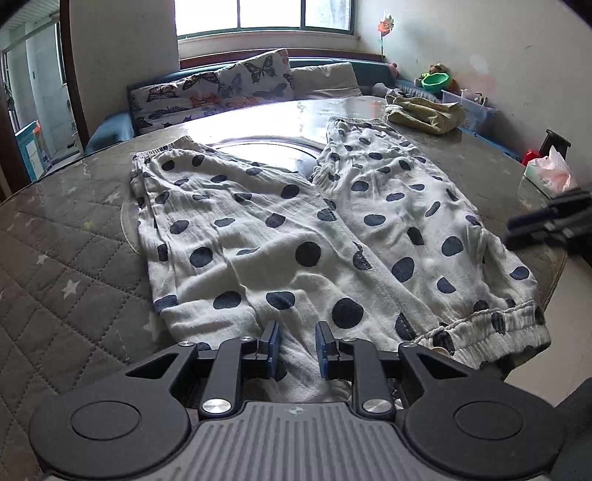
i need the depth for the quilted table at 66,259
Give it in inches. Depth: 9.1 in.
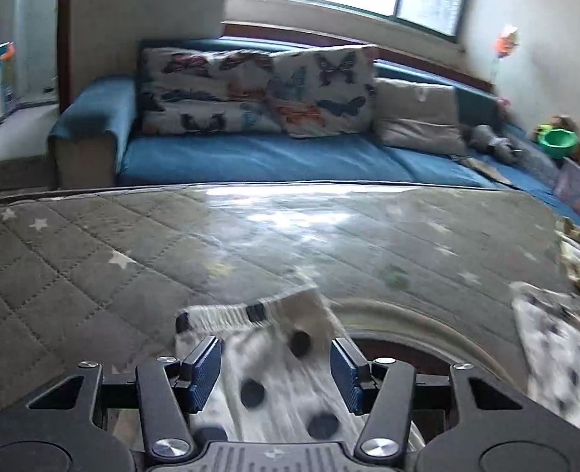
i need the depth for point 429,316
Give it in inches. Depth: 11.5 in.
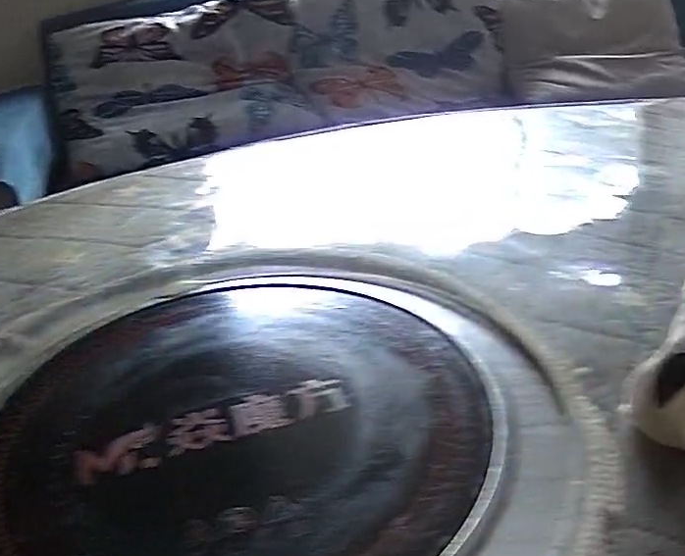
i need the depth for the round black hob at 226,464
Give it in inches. Depth: 10.8 in.
